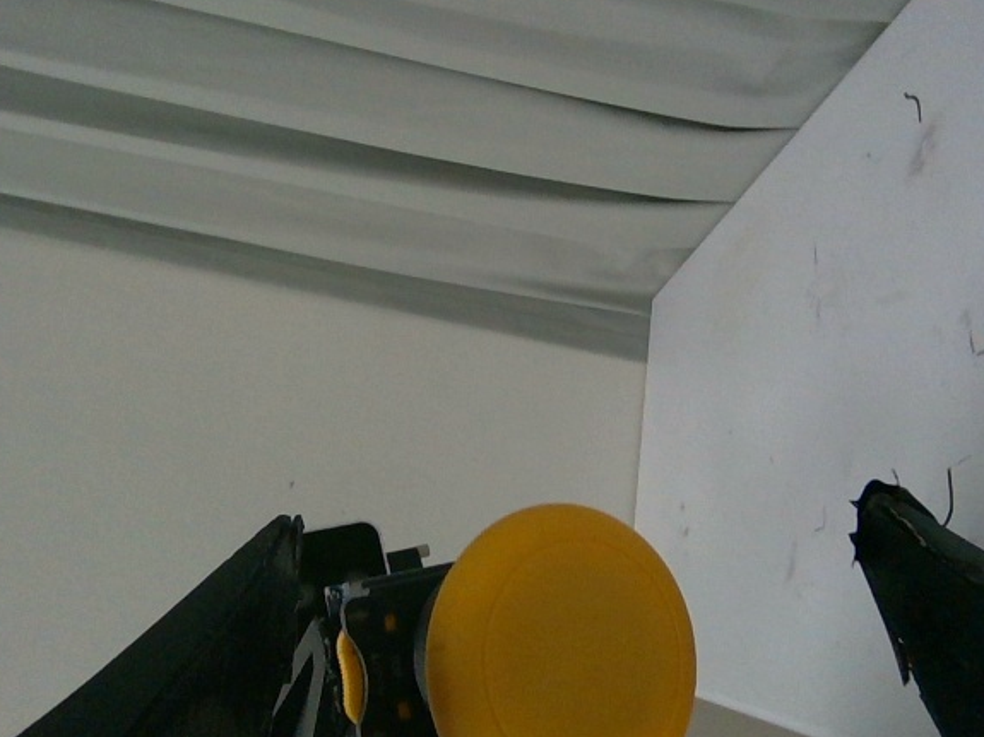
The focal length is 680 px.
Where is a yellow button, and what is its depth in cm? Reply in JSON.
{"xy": [560, 652], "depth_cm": 7.8}
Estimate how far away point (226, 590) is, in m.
0.080
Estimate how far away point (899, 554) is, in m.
0.091
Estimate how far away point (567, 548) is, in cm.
8.1
